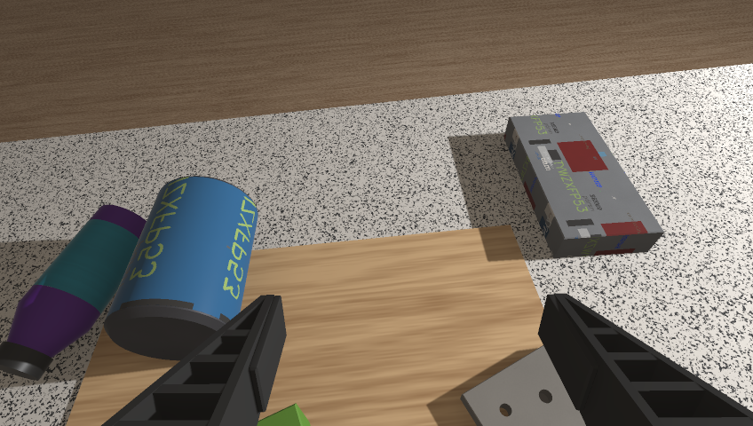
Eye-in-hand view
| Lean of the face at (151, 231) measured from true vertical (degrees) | 65 deg |
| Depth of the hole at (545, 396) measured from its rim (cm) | 0.8 cm |
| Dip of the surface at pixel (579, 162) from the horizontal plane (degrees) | 0 deg |
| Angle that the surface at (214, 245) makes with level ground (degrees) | 43 deg |
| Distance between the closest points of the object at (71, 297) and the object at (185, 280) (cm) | 1.5 cm |
